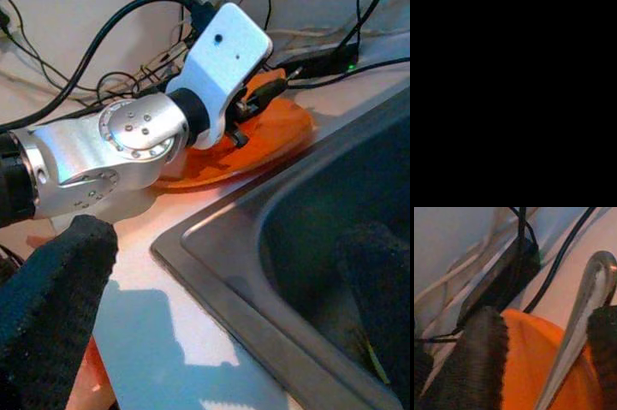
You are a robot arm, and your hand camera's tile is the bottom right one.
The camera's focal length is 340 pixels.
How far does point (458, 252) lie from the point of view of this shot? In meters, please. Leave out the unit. 0.419
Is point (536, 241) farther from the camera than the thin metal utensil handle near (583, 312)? yes
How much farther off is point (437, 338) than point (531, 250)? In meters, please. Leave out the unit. 0.105
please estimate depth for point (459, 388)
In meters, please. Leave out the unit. 0.067
